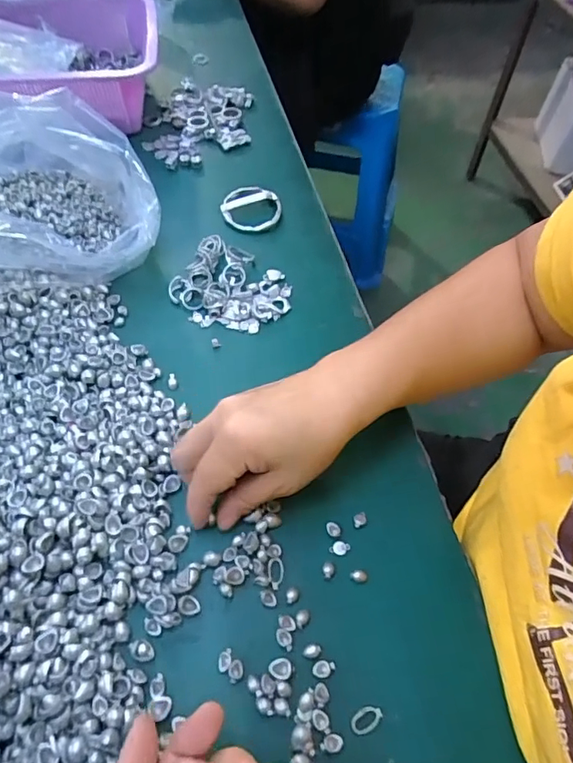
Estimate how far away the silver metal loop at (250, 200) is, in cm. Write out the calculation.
Opposite edges: (219, 210), (281, 210)
Real size ≈ 6.3 cm
Size in the image = 281 − 219 = 62 px
Focal length ≈ 500 px
Distance = focal length × real size ÷ size in the image = 500 × 6.3 ÷ 62 = 50.8 cm
